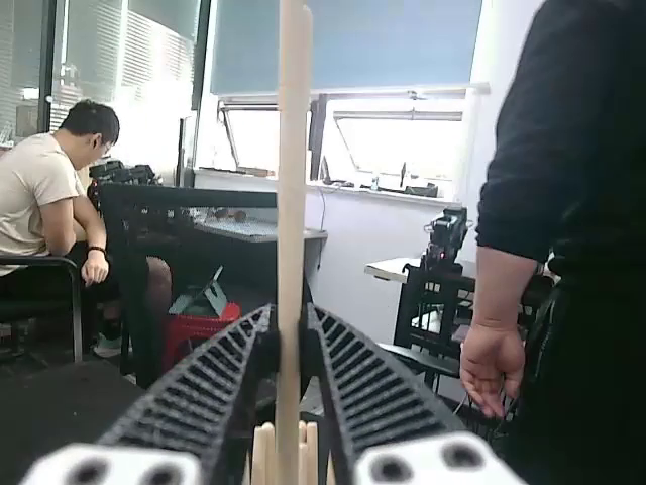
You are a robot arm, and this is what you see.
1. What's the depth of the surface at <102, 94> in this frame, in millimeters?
2521 mm
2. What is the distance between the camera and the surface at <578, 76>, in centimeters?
46.9 cm
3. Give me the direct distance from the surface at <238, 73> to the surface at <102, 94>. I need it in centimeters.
75.7 cm
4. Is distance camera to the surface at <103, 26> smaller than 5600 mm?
yes
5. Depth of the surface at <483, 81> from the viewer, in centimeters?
193.9 cm
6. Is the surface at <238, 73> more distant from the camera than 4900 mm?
no
